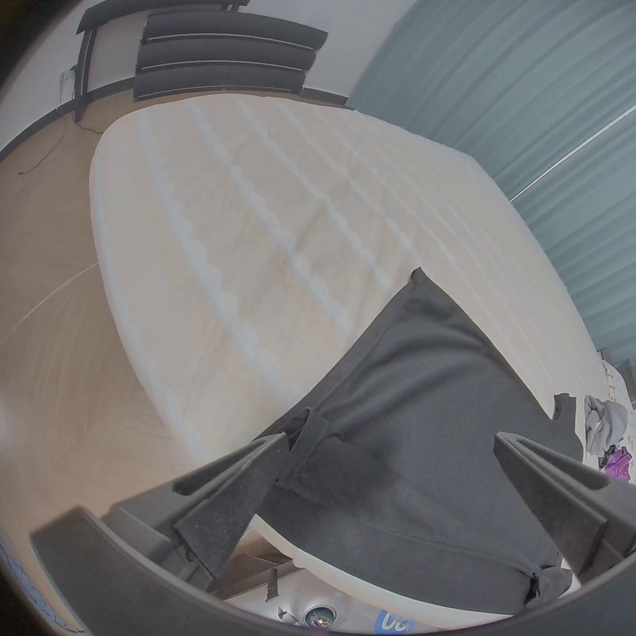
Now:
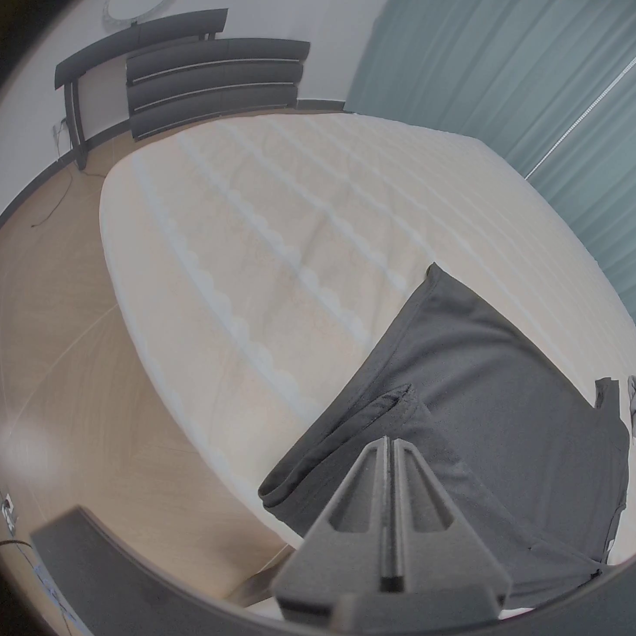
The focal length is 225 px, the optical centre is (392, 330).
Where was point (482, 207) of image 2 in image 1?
[467, 222]
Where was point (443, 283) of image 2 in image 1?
[425, 288]
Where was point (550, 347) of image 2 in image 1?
[516, 359]
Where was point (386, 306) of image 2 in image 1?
[371, 302]
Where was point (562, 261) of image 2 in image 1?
[534, 283]
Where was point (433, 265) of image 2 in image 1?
[418, 269]
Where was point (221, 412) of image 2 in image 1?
[201, 387]
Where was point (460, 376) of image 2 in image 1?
[434, 375]
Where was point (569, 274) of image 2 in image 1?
[539, 295]
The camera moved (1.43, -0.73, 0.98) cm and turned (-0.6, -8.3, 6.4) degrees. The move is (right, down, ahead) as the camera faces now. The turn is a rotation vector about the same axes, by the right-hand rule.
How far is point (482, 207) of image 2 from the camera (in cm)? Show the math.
In image 1: (467, 222)
Lens distortion: too large to triangulate
Depth: about 43.6 cm
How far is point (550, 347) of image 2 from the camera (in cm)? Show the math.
In image 1: (516, 359)
Lens distortion: too large to triangulate
Depth: about 32.2 cm
